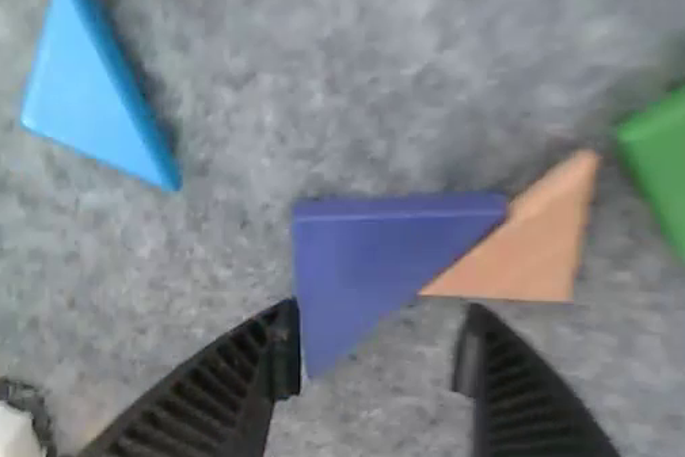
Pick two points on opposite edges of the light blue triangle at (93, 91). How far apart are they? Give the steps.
True size ≈ 2.5 cm
Opposite edges: (25, 125), (131, 73)
Size in pixels = √((131 − 25)² + (125 − 73)²) = 118 px
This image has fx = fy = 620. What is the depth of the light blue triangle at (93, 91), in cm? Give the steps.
Distance from the camera = focal length × true size / size in pixels = 620 × 2.5 / 118 = 13.1 cm
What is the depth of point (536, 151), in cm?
13.7
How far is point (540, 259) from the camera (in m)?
0.139
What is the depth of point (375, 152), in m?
0.138
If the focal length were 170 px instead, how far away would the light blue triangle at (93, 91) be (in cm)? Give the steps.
Distance from the camera = focal length × true size / size in pixels = 170 × 2.5 / 118 = 3.6 cm
